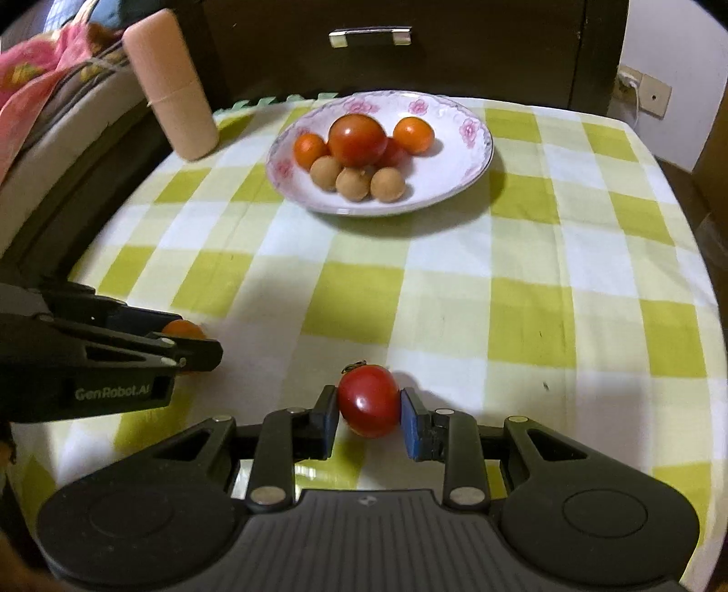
the spot at pixel (184,67) depth estimate: 234 millimeters.
distance the spot at pixel (184,67) to the spot at pixel (614,233): 416 millimeters.
the spot at pixel (264,380) depth estimate: 190 millimeters.
the spot at pixel (520,44) depth value: 235 millimeters.
depth reading for the spot at pixel (270,38): 298 millimeters.
the spot at pixel (446,384) distance to camera: 175 millimeters.
nearer the camera, the spot at pixel (255,140) or the spot at pixel (614,233): The spot at pixel (614,233).
